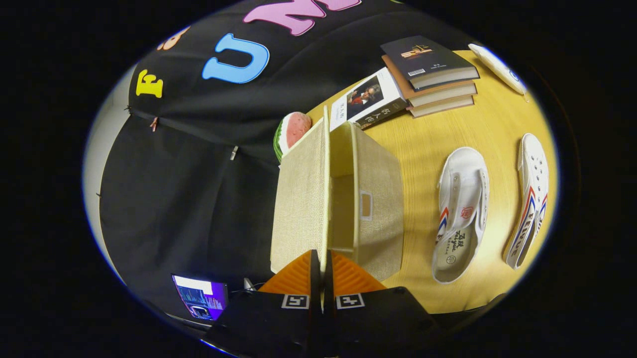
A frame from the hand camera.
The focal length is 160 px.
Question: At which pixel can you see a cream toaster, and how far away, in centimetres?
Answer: I'd need a view that shows the cream toaster, and this one doesn't.

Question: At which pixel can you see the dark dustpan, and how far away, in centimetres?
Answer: This photo doesn't show any dark dustpan.

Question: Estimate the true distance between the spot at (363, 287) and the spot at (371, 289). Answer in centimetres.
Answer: approx. 0.5cm

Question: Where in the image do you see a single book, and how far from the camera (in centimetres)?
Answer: (366, 102), 35.7cm

